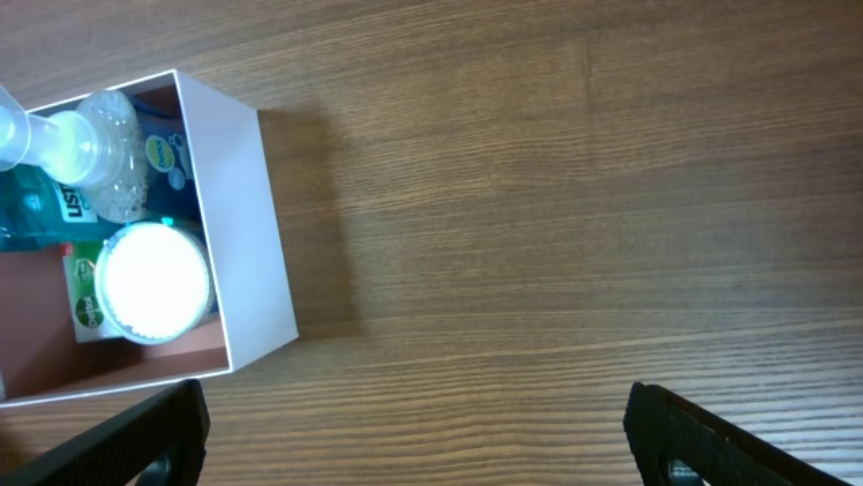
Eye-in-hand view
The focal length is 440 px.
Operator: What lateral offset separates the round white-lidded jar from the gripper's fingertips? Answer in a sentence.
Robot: It comes to 180 mm left.
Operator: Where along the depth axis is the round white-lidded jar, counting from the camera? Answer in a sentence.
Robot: The round white-lidded jar sits about 286 mm away.
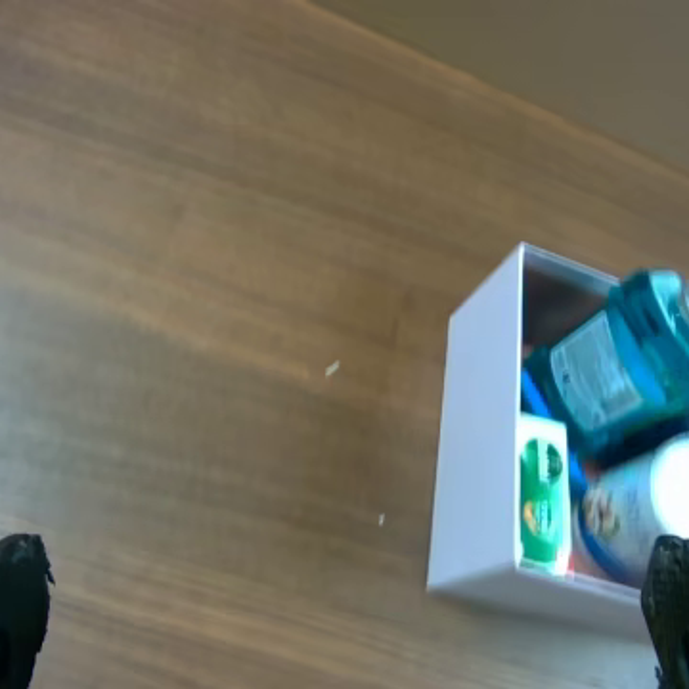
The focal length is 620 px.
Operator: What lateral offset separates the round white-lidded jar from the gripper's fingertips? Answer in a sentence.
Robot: It comes to 188 mm right.
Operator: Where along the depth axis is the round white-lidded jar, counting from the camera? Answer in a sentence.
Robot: The round white-lidded jar sits about 343 mm away.
